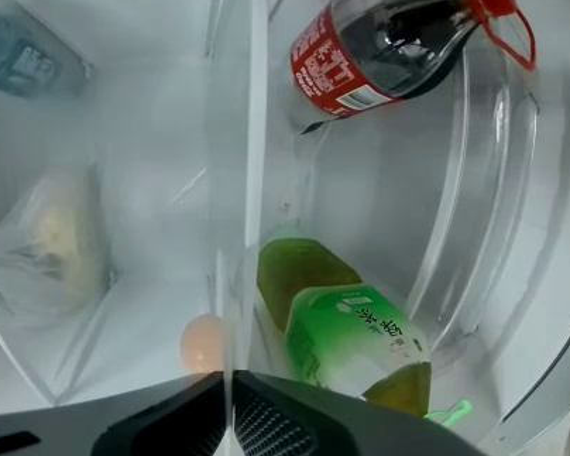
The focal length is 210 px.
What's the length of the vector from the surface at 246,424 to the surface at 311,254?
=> Close to 21.3 centimetres.
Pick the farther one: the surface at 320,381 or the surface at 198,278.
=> The surface at 198,278 is more distant.
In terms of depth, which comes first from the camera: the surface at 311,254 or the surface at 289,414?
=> That would be the surface at 289,414.
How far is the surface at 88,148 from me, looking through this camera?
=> The depth is 25.7 centimetres.
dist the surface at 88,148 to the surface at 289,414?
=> ~42.7 centimetres
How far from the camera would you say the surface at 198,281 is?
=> The camera is 36.9 centimetres from the surface at 198,281.
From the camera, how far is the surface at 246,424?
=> The surface at 246,424 sits about 7.4 centimetres away.
